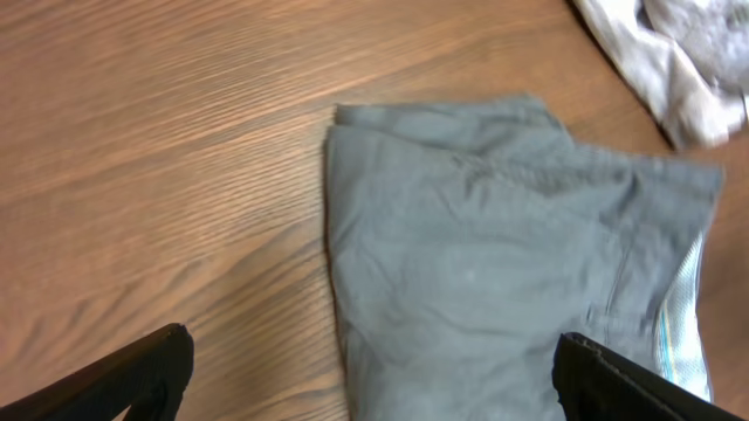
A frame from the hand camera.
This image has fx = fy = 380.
Prompt: How far must I push the gripper forward so the fingertips line up with the grey shorts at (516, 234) (mm)?
Response: 219

Prompt: Tell me whether the grey shorts is left or right of the end effector.
Response: right

